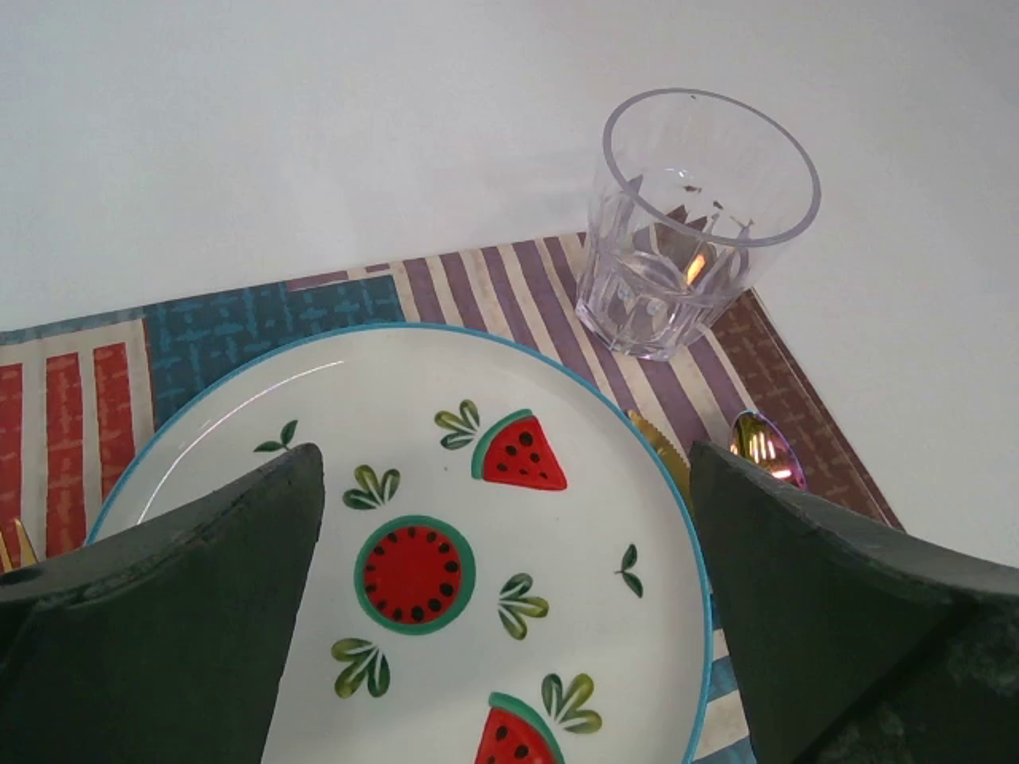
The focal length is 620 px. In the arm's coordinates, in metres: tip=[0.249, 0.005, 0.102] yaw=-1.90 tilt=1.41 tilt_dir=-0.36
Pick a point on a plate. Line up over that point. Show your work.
Plate: pixel (503, 608)
Where the gripper would land: (476, 557)
Error right in the picture ≈ 0.009 m
Error up in the picture ≈ -0.018 m
Picture right, in the arm's axes = (cos(yaw), sin(yaw)) = (cos(-1.90), sin(-1.90)) = (-0.323, -0.946)
Picture up, in the arm's axes = (-sin(yaw), cos(yaw)) = (0.946, -0.323)
Move = error right × picture right + error up × picture up = 0.009 × (-0.323, -0.946) + (-0.018) × (0.946, -0.323) = (-0.020, -0.003) m
Goal = tip + move = (0.249, 0.005) + (-0.020, -0.003) = (0.229, 0.002) m
Length of the move = √((-0.020)² + (-0.003)²) = 0.02022 m
Lined up before the move (within 0.02 m)? 0.02022 ≥ 0.02, so no
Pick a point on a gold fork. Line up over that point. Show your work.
Gold fork: pixel (26, 541)
Where the gripper would land: (476, 557)
Error right in the picture ≈ -0.156 m
Error up in the picture ≈ 0.002 m
Picture right, in the arm's axes = (cos(yaw), sin(yaw)) = (cos(-1.90), sin(-1.90)) = (-0.323, -0.946)
Picture up, in the arm's axes = (-sin(yaw), cos(yaw)) = (0.946, -0.323)
Move = error right × picture right + error up × picture up = -0.156 × (-0.323, -0.946) + 0.002 × (0.946, -0.323) = (0.052, 0.147) m
Goal = tip + move = (0.249, 0.005) + (0.052, 0.147) = (0.301, 0.152) m
Length of the move = √(0.052² + 0.147²) = 0.156 m
Lined up before the move (within 0.02 m)? 0.156 ≥ 0.02, so no
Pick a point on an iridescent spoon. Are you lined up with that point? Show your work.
Iridescent spoon: pixel (758, 441)
Where the gripper would land: (476, 557)
Error right in the picture ≈ 0.113 m
Error up in the picture ≈ 0.046 m
Picture right, in the arm's axes = (cos(yaw), sin(yaw)) = (cos(-1.90), sin(-1.90)) = (-0.323, -0.946)
Picture up, in the arm's axes = (-sin(yaw), cos(yaw)) = (0.946, -0.323)
Move = error right × picture right + error up × picture up = 0.113 × (-0.323, -0.946) + 0.046 × (0.946, -0.323) = (0.007, -0.122) m
Goal = tip + move = (0.249, 0.005) + (0.007, -0.122) = (0.256, -0.117) m
Length of the move = √(0.007² + (-0.122)²) = 0.122 m
Lined up (within 0.02 m)? 0.122 ≥ 0.02, so no
